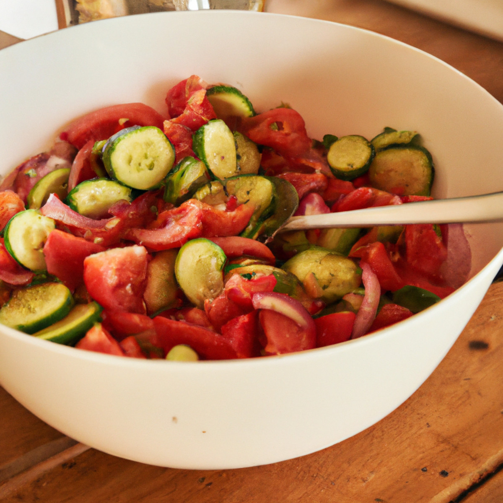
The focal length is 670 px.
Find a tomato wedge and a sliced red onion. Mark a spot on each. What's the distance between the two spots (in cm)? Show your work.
Tomato wedge: pixel (110, 122), depth: about 41.1 cm
Sliced red onion: pixel (367, 302), depth: about 33.9 cm
Offset in the image plane: about 17.8 cm
Depth offset = 41.1 - 33.9 = 7.2 cm
Distance = sqrt(offset in the image plane^2 + depth offset^2) = sqrt(17.8^2 + 7.2^2) = 19.2 cm
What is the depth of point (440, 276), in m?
0.360
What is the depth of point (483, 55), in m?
0.506
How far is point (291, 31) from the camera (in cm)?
41.4
